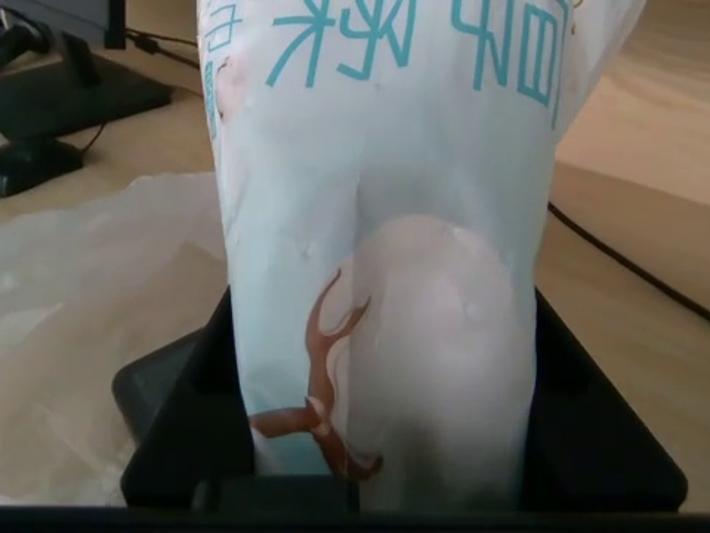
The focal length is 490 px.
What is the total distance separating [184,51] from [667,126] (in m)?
0.54

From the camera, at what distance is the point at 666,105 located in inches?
13.39

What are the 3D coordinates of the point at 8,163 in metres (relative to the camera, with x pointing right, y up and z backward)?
(-0.261, 0.078, -0.355)

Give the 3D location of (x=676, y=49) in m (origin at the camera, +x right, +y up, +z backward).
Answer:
(0.210, 0.142, -0.320)

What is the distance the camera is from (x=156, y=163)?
1.275 feet

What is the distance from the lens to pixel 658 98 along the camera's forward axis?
34.1 centimetres

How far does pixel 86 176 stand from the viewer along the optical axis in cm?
37.4

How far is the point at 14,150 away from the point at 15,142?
0.041ft

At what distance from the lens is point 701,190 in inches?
13.81

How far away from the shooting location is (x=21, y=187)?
35.6 centimetres

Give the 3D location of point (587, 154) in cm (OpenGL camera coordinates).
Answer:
(18.5, 8.8, -39.0)

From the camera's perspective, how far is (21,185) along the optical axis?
35.6cm

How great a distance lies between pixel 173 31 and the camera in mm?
649

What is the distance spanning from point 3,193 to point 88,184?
0.06 metres

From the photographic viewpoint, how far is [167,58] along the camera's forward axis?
0.60m
